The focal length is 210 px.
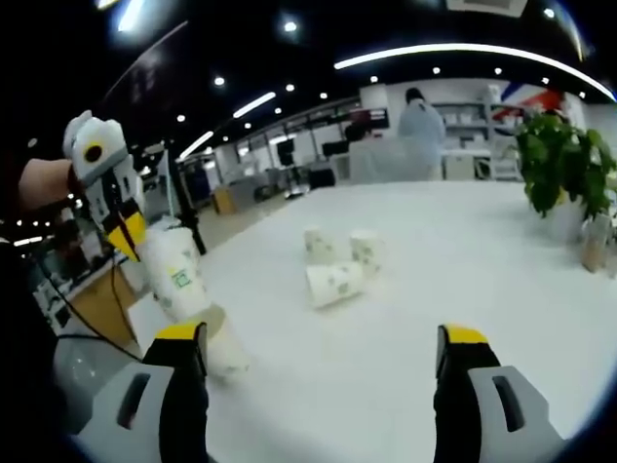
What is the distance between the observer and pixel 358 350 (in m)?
0.22

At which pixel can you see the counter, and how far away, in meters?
[406, 290], 0.294 meters

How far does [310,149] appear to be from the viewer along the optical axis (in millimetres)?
5395

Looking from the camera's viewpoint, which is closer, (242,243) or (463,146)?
(242,243)

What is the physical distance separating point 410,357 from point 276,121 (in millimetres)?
6127

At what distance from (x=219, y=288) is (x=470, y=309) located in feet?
1.62

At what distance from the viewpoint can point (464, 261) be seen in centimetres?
30.7

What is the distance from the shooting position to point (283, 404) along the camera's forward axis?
16.9cm

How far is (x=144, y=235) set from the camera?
167 mm

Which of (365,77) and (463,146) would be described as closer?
(463,146)

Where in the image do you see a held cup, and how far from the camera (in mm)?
[179,278], 159 mm

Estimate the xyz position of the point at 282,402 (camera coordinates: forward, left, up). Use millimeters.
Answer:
(172, 32, -189)

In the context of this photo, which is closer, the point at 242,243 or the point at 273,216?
the point at 242,243

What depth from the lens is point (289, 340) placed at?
0.26m

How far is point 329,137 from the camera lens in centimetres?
524.8

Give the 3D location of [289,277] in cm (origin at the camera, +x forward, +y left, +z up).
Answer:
(42.4, 4.1, -9.5)

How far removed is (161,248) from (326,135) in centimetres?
578.3

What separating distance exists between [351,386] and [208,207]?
609.3cm

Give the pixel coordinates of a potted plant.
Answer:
(562, 178)

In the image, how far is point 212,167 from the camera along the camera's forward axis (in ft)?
17.16
